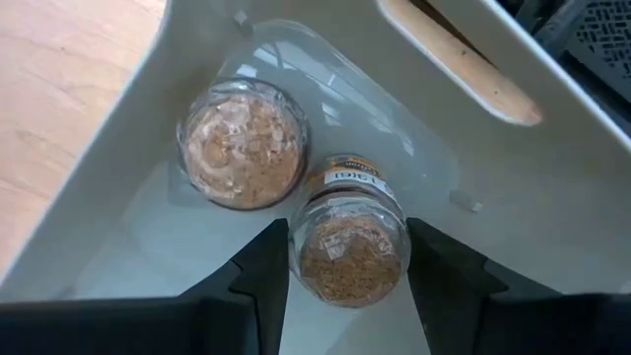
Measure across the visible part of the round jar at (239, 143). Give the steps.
Real size: about 3.4 cm
Endpoints: (178, 143), (307, 143)
Size in the image = 307 - 178 = 129 px
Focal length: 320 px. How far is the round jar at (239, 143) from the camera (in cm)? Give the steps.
Depth = focal length * real size / size in the image = 320 * 3.4 / 129 = 8.4 cm
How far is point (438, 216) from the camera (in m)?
0.154
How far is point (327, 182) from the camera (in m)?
0.109
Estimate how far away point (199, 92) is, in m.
0.138
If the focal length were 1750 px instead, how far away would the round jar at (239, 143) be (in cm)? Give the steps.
Depth = focal length * real size / size in the image = 1750 * 3.4 / 129 = 46.1 cm
